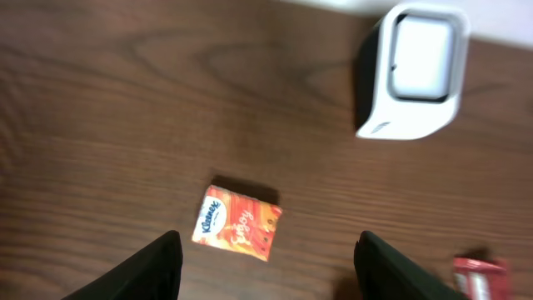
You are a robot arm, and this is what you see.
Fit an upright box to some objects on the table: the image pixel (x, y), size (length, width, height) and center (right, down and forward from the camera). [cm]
1. white and black container: [410, 71]; [11.2, 8.7, 9.0]; [14.5, -7.2, 28.4] cm

